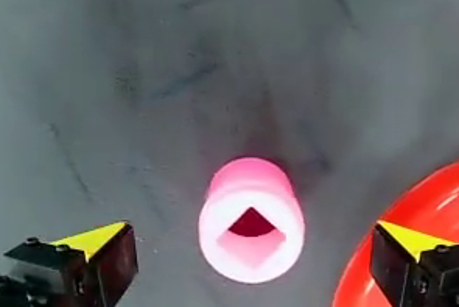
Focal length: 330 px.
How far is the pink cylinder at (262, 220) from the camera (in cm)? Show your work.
Actual span ≈ 3.3 cm
Edge pixels: (199, 220), (302, 220)
Apparent span = 302 − 199 = 103 px
Depth = focal length × actual span / apparent span = 330 × 3.3 / 103 = 10.6 cm
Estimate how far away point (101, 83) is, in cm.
14.6
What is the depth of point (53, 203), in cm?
14.6
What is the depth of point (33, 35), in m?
0.144
